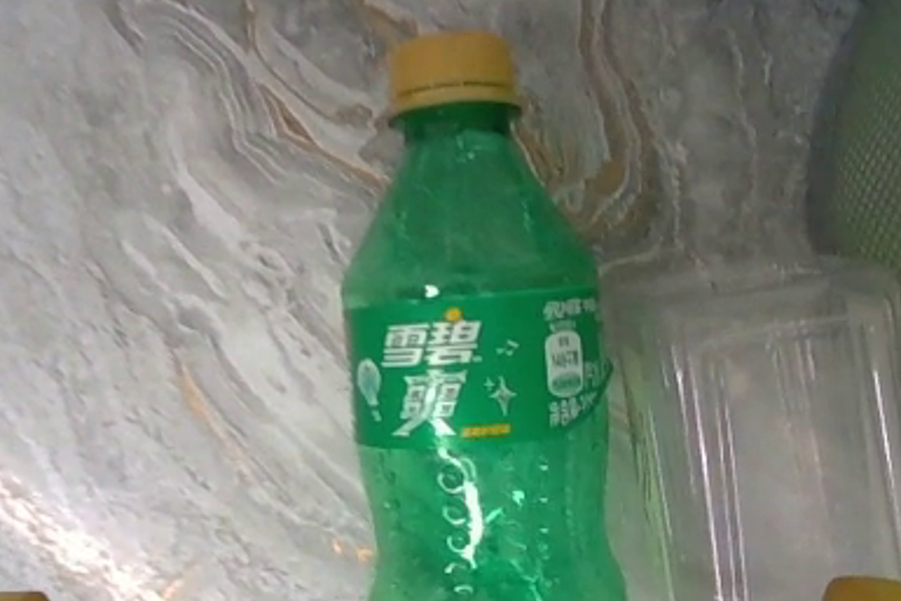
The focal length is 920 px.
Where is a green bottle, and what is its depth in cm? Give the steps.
Pixel: (469, 288)
Endpoints: (355, 402), (607, 383)
Apparent size = √((607 − 355)² + (402 − 383)²) = 253 px
True size ≈ 5.7 cm
Distance = focal length × true size ÷ apparent size = 920 × 5.7 ÷ 253 = 20.7 cm
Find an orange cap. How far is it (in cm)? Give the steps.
Pixel: (464, 66)
Endpoints: (390, 78), (512, 67)
Apparent size = √((512 − 390)² + (78 − 67)²) = 122 px
True size ≈ 2.8 cm
Distance = focal length × true size ÷ apparent size = 920 × 2.8 ÷ 122 = 21.1 cm
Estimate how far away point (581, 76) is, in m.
0.253
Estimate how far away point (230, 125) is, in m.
0.256
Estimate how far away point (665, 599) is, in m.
0.215
